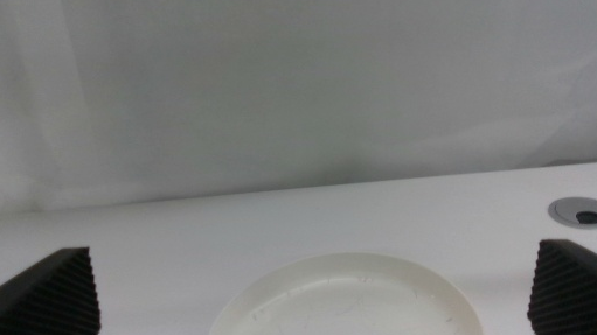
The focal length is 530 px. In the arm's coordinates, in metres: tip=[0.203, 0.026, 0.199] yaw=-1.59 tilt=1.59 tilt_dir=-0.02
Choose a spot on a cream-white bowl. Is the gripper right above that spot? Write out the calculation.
Cream-white bowl: at (349, 305)
Spot straight below the gripper: below the image
Error right in the image ≈ 0.014 m
Error up in the image ≈ 0.237 m
Image right, in the arm's axes = (cos(yaw), sin(yaw)) = (cos(-1.59), sin(-1.59)) = (-0.019, -1.000)
Image up, in the arm's axes = (-sin(yaw), cos(yaw)) = (1.000, -0.019)
Move = error right * image right + error up * image up = 0.014 * (-0.019, -1.000) + 0.237 * (1.000, -0.019) = (0.237, -0.019) m
New position = tip + move = (0.203, 0.026) + (0.237, -0.019) = (0.440, 0.007) m
Length of the move = sqrt(0.237^2 + (-0.019)^2) = 0.238 m
Lined up (within 0.02 m)? 0.238 >= 0.02, so no
